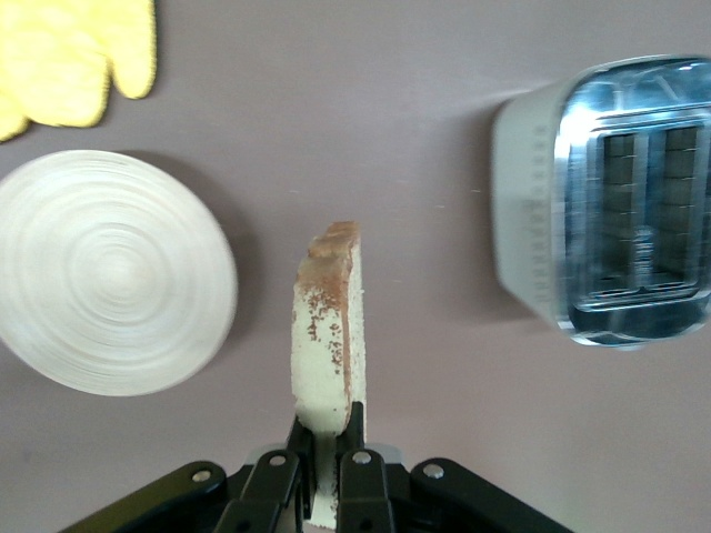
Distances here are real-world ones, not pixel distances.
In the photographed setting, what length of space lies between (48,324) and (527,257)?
0.574 metres

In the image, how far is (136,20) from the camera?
0.470m

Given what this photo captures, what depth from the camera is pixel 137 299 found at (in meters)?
0.535

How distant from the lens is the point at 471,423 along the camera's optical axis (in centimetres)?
61.7

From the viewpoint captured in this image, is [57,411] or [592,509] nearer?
[57,411]

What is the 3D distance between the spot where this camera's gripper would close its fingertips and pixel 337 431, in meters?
0.033

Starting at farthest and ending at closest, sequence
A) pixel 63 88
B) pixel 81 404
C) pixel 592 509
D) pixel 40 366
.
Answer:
pixel 592 509 → pixel 81 404 → pixel 40 366 → pixel 63 88

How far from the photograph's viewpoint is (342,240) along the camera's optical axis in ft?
0.512

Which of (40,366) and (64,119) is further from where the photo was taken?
(40,366)

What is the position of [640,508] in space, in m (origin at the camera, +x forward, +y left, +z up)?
(0.659, -0.436, -0.371)

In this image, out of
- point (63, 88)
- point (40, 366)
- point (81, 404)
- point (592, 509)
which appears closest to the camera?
point (63, 88)

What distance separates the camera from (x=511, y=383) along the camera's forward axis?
603 mm

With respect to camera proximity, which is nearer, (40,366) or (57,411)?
(40,366)

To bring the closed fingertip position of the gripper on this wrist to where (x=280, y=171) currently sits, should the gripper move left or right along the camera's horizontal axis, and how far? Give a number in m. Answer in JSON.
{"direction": "left", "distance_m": 0.084}

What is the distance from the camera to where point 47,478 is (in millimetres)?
620

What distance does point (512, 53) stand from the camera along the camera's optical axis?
501 millimetres

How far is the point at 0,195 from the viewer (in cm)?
48.9

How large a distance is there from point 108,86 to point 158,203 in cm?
14.9

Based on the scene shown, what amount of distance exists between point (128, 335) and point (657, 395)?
735 millimetres

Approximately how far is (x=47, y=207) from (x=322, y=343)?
521 millimetres

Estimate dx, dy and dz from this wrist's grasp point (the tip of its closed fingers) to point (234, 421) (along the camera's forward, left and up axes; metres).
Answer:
(0.443, 0.164, -0.157)

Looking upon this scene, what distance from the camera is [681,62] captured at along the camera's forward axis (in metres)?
0.340

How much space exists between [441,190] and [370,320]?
0.631 ft

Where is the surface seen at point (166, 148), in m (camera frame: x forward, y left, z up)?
(0.517, 0.232, 0.145)

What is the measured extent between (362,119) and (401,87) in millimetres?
59

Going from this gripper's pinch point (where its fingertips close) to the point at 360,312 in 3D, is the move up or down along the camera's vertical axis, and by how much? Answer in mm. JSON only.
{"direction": "up", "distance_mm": 40}

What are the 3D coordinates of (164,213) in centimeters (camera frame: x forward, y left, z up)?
(50.2, 22.7, 6.4)
